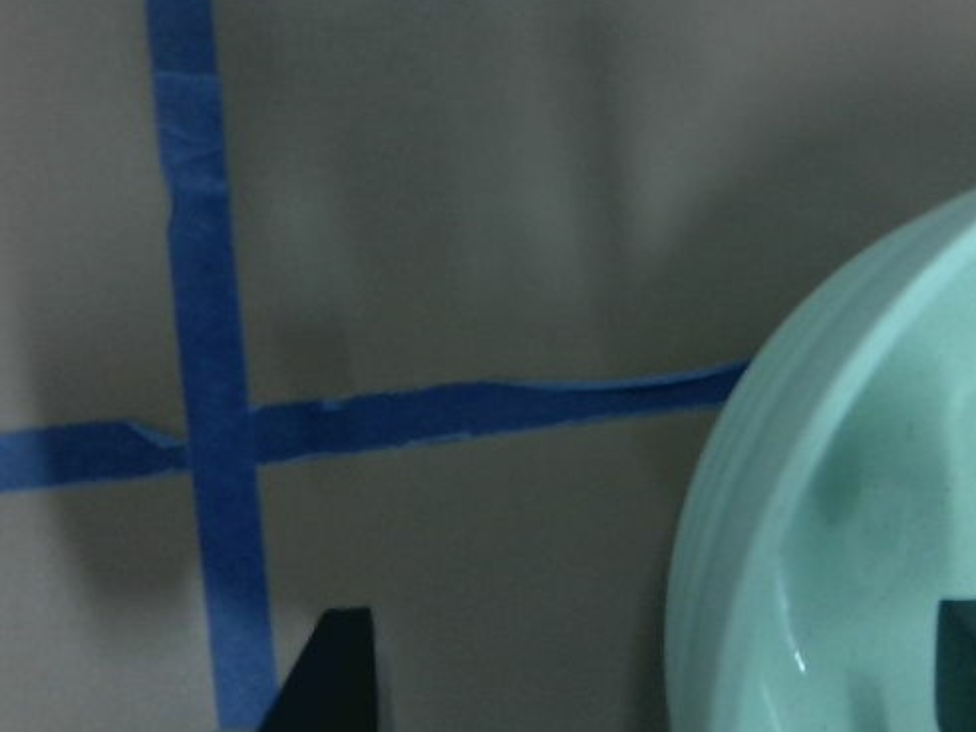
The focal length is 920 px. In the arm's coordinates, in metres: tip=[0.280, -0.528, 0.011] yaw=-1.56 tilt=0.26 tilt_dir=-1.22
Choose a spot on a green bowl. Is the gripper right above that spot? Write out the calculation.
Green bowl: pixel (973, 420)
Spot straight below the gripper: (627, 599)
Gap right in the picture ≈ 0.068 m
Gap up in the picture ≈ 0.030 m
Picture right, in the arm's axes = (cos(yaw), sin(yaw)) = (cos(-1.56), sin(-1.56)) = (0.011, -1.000)
Picture up, in the arm's axes = (-sin(yaw), cos(yaw)) = (1.000, 0.011)
Move = gap right * picture right + gap up * picture up = 0.068 * (0.011, -1.000) + 0.030 * (1.000, 0.011) = (0.031, -0.068) m
Goal = tip + move = (0.280, -0.528) + (0.031, -0.068) = (0.311, -0.596) m
Length of the move = sqrt(0.031^2 + (-0.068)^2) = 0.075 m
Lined up (within 0.02 m)? 0.075 >= 0.02, so no
